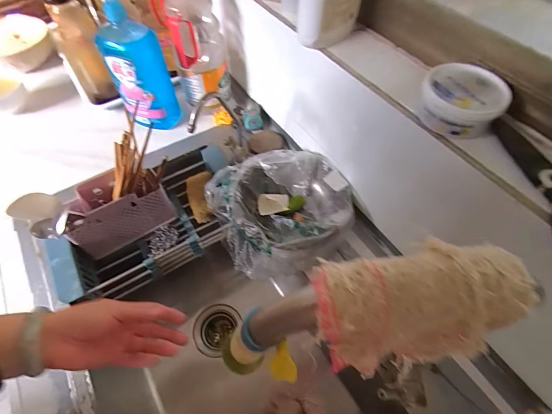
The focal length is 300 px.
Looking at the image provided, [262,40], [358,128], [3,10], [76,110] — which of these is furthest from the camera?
[3,10]

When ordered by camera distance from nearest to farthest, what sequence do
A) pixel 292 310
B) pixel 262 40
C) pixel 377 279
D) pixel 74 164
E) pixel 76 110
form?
pixel 377 279 → pixel 292 310 → pixel 262 40 → pixel 74 164 → pixel 76 110

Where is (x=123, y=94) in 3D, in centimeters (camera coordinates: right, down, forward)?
(-32.5, -24.0, 63.3)

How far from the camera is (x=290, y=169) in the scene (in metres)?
0.565

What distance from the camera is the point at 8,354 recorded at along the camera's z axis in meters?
0.291

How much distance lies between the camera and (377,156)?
0.525 m

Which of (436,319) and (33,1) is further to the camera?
(33,1)

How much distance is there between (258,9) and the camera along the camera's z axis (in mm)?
533

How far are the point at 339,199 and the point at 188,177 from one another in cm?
35.4

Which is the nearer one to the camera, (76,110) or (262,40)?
(262,40)

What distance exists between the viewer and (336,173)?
0.561 m

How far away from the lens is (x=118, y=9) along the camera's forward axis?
1.761 ft

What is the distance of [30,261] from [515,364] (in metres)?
0.785

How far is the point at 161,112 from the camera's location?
0.653 meters

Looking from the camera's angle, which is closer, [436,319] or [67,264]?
[436,319]

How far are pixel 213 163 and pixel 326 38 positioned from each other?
348 mm

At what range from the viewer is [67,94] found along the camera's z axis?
773mm

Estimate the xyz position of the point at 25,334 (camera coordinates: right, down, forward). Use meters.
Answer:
(-0.255, 0.130, 0.303)

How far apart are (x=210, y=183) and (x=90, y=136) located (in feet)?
1.127

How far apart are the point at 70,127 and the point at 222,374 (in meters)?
0.693

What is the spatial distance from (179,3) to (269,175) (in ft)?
1.366

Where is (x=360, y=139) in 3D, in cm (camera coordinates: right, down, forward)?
(14.9, -11.9, 52.3)

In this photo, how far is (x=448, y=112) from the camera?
326 millimetres
